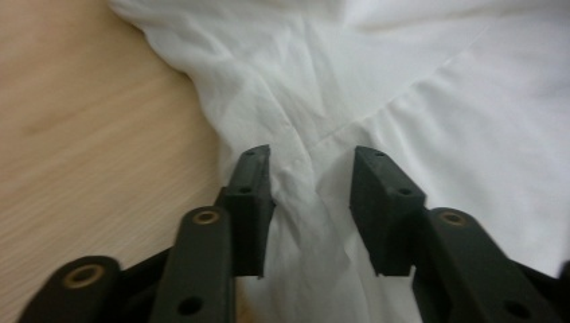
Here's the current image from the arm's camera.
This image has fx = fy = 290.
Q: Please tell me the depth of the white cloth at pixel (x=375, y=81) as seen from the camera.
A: Roughly 16.9 cm from the viewpoint.
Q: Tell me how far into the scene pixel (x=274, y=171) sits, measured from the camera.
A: 12.6 cm, roughly.
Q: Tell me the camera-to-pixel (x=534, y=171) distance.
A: The depth is 14.7 cm.
